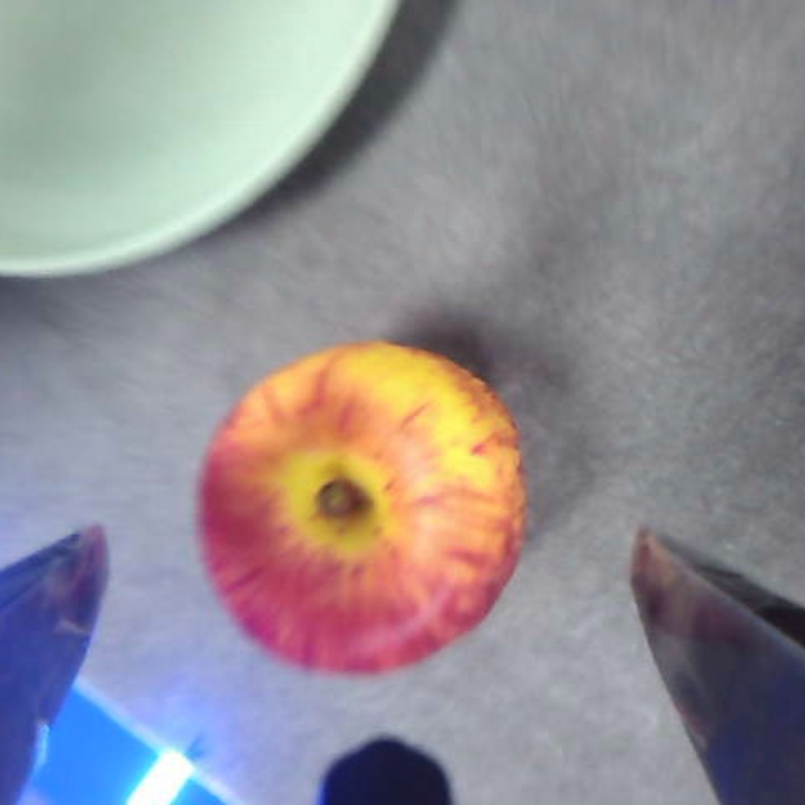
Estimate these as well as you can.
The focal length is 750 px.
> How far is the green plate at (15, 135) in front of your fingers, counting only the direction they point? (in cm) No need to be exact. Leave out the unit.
12
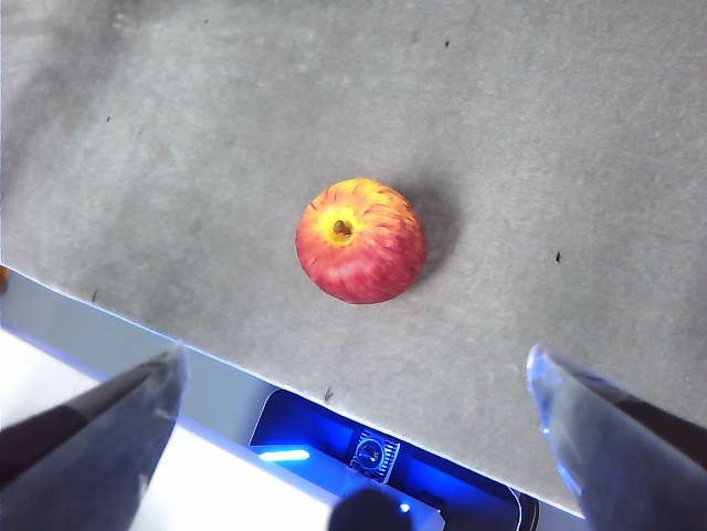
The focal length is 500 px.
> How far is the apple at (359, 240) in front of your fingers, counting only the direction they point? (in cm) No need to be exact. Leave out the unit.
13
